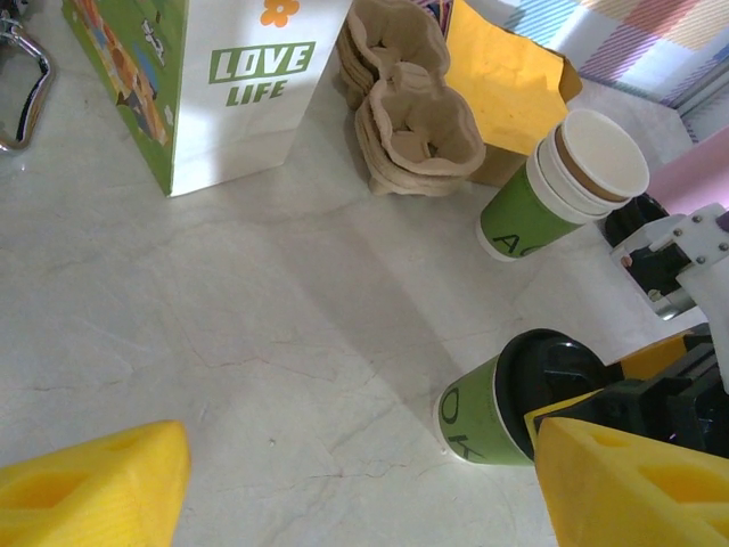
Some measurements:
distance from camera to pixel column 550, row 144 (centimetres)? The depth is 36.2 cm.
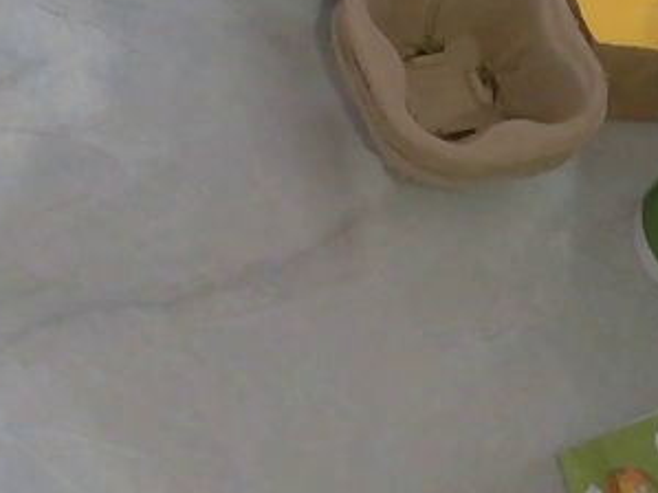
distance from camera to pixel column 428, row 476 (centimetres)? The depth is 34.2 cm.
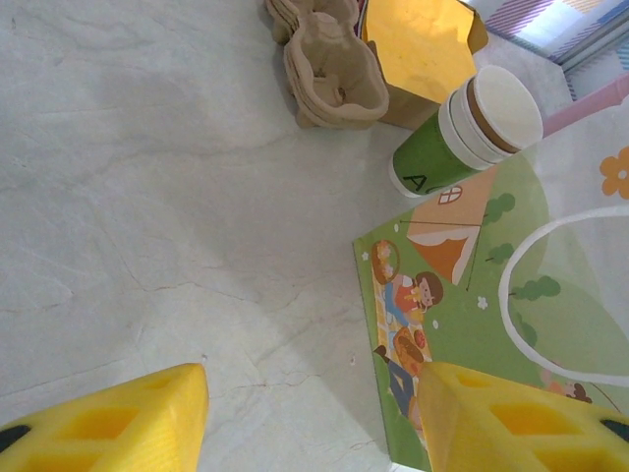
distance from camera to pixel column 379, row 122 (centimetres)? The depth is 47.6 cm.
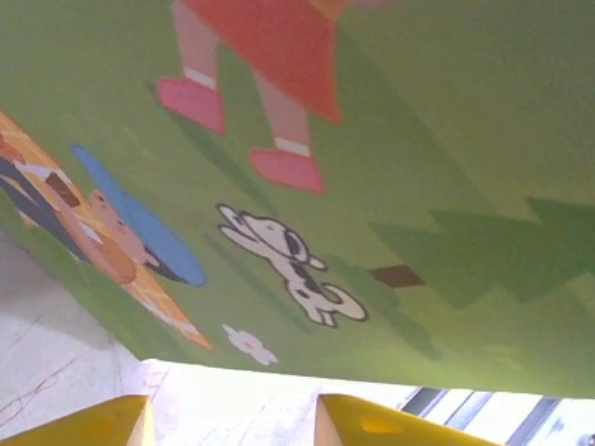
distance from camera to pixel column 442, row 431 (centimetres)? The depth is 8.0 cm.
